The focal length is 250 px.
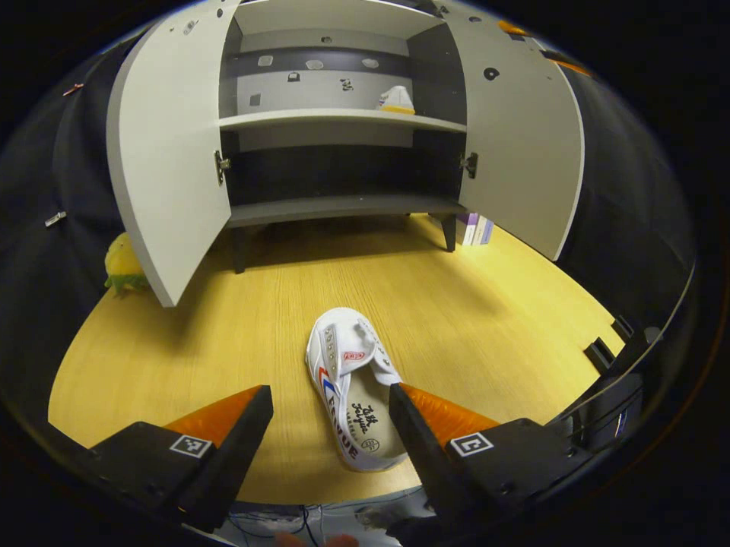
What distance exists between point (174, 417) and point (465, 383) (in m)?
0.36

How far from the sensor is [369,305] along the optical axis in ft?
1.23

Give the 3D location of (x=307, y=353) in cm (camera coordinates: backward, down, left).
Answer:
(-27.1, 11.0, 6.7)

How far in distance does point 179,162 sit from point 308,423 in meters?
0.34

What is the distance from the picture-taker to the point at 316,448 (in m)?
0.18

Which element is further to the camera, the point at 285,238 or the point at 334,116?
the point at 285,238

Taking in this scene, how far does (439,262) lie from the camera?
0.50 metres

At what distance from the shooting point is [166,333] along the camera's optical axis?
273 mm

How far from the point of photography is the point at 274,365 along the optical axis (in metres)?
0.27

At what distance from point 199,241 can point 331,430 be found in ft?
0.92

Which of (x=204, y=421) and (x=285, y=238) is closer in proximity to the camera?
(x=204, y=421)

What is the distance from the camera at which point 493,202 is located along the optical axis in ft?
1.24

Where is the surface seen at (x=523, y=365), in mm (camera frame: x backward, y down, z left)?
(-278, 150, -240)

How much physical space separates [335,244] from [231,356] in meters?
0.35

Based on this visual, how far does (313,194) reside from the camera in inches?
18.64

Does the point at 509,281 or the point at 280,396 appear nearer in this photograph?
the point at 280,396

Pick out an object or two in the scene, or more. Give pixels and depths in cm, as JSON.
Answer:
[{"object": "table", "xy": [162, 357], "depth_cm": 23.5}]

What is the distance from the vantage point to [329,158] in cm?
58.8
